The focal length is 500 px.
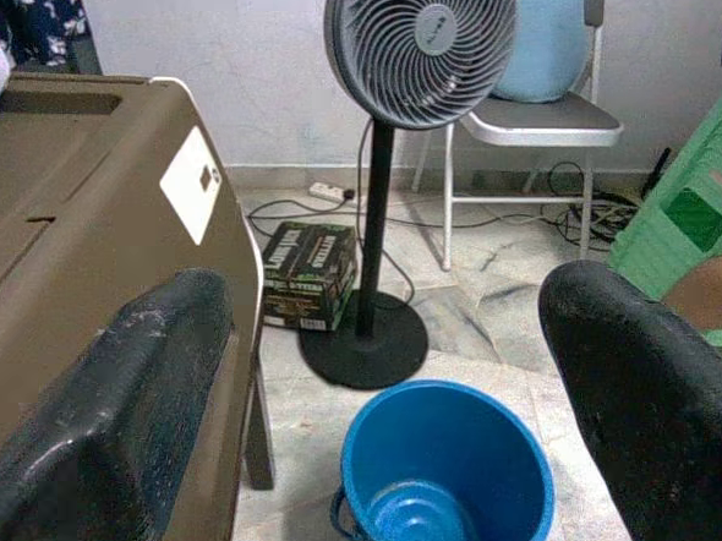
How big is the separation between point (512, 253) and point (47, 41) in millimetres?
1109

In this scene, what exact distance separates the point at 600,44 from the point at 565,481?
103.6cm

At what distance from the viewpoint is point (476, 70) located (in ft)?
2.225

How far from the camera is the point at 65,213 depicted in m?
0.221

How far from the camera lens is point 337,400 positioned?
3.127 feet

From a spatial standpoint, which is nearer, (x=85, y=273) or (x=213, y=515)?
(x=85, y=273)

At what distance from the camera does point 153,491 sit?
0.069m

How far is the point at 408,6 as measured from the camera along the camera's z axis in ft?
2.004

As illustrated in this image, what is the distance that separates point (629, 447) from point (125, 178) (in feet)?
0.849

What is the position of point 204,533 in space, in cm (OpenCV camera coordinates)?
(-8.5, 14.3, 27.0)

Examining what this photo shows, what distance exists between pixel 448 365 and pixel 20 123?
2.876 ft

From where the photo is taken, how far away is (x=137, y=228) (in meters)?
0.259

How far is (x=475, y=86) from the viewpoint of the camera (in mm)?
686

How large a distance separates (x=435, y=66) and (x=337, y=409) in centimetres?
61.8

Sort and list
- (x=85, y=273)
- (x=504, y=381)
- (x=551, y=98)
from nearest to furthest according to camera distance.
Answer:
(x=85, y=273) → (x=504, y=381) → (x=551, y=98)

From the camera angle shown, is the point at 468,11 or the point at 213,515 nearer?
the point at 213,515

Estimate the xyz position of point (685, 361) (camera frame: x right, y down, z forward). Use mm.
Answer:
(42, 12, 65)

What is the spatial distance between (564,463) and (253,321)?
2.402 ft

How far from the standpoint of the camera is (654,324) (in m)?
0.072

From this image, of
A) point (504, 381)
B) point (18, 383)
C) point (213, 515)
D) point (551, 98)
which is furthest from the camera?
point (551, 98)

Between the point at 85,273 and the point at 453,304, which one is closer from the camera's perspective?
the point at 85,273

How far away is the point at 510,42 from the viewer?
67.7cm

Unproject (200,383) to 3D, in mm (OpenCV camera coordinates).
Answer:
(-28, 20, 87)
